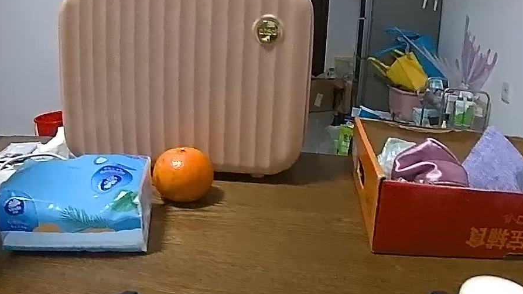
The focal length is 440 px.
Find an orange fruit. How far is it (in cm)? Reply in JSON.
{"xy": [182, 174], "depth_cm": 43.0}
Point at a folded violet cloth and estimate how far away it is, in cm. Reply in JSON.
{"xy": [501, 161], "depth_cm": 39.3}
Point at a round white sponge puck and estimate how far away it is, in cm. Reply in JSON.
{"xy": [501, 293], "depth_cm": 27.4}
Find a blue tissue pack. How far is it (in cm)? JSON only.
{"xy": [73, 202], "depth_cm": 32.6}
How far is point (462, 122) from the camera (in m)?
1.897
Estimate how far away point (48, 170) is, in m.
0.349
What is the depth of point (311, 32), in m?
0.462
